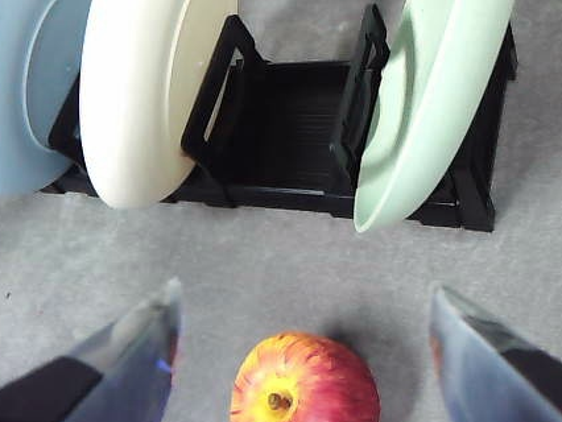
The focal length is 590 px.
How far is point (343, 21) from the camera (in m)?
0.463
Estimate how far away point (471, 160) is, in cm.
28.5
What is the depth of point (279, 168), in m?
0.416
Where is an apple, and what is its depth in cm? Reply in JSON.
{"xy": [304, 392], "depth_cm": 27.4}
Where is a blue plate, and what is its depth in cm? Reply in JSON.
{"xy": [8, 70], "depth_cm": 35.6}
